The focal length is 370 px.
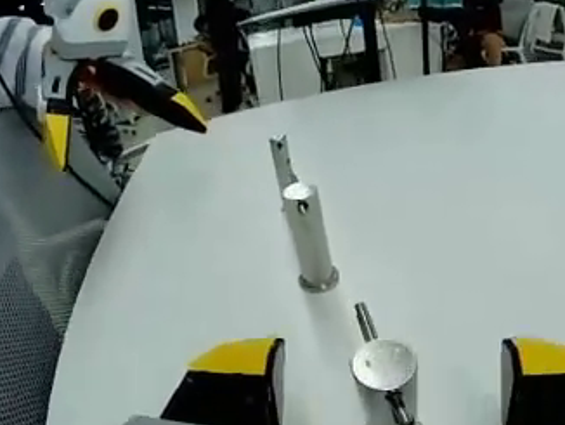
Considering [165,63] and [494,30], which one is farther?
[165,63]

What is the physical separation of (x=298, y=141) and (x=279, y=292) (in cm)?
26.4

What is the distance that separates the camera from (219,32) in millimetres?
3370

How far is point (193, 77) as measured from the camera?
198.66 inches

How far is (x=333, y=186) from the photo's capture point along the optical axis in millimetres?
332

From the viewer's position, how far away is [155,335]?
8.45 inches

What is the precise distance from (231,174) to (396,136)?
195 mm

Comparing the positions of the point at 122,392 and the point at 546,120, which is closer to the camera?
the point at 122,392

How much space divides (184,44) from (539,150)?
580.9 centimetres

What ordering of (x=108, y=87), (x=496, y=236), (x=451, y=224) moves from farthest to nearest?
(x=108, y=87) > (x=451, y=224) > (x=496, y=236)

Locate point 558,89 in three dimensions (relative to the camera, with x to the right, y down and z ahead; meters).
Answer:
(0.467, -0.211, 0.473)

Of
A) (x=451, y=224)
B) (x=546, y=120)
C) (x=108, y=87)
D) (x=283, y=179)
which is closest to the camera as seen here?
(x=451, y=224)

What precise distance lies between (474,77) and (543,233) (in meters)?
0.528

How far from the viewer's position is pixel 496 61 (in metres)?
1.807

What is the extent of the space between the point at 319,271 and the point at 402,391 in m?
0.130

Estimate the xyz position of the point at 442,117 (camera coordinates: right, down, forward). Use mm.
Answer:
(208, -126, 437)

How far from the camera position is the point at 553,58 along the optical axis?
8.211 ft

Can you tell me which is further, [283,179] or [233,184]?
[233,184]

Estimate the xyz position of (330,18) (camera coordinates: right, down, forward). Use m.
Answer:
(0.091, -0.439, 0.746)

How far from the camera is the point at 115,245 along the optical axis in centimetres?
32.2

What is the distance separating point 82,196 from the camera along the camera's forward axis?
376 millimetres

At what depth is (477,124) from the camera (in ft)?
1.299

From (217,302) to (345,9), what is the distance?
0.685 m
